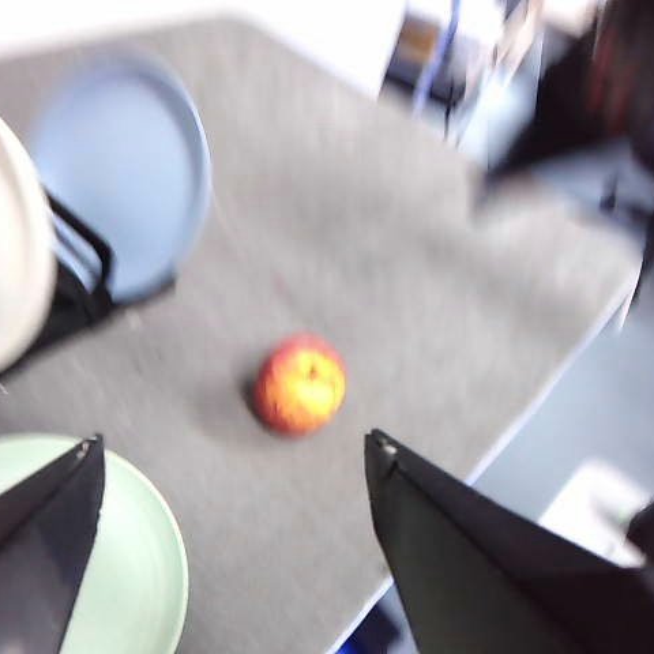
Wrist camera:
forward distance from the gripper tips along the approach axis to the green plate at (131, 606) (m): 0.192
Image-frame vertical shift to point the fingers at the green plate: down
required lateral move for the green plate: left
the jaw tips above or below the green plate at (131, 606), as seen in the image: above
